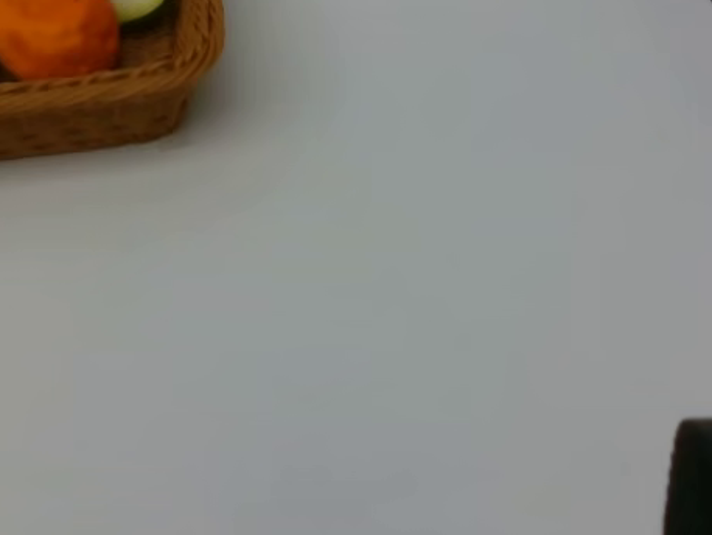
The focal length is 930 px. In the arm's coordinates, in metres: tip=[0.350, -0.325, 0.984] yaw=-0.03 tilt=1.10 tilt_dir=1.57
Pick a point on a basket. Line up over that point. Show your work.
Basket: pixel (8, 128)
Where the gripper would land: below the picture
Error right in the picture ≈ -0.158 m
Error up in the picture ≈ 0.324 m
Picture right, in the arm's axes = (cos(yaw), sin(yaw)) = (cos(-0.03), sin(-0.03)) = (1.000, -0.030)
Picture up, in the arm's axes = (-sin(yaw), cos(yaw)) = (0.030, 1.000)
Move = error right × picture right + error up × picture up = -0.158 × (1.000, -0.030) + 0.324 × (0.030, 1.000) = (-0.148, 0.329) m
New position = tip + move = (0.350, -0.325) + (-0.148, 0.329) = (0.202, 0.004) m
Length of the move = √((-0.148)² + 0.329²) = 0.361 m
Lined up to begin with (within 0.02 m)? 0.361 ≥ 0.02, so no
